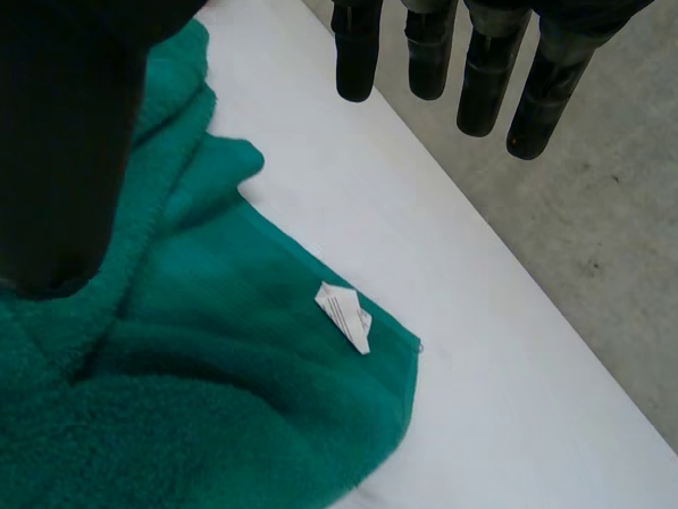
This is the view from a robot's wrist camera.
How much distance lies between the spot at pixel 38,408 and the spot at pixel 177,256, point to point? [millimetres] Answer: 139 millimetres or so.
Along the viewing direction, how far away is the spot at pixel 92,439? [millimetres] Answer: The spot at pixel 92,439 sits about 136 millimetres away.
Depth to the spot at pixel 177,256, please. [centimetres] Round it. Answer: 26 centimetres or so.
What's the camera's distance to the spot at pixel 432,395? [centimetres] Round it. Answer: It's roughly 33 centimetres from the lens.
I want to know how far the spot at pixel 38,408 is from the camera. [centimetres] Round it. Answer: About 13 centimetres.
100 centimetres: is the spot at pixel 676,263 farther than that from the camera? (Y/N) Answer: N
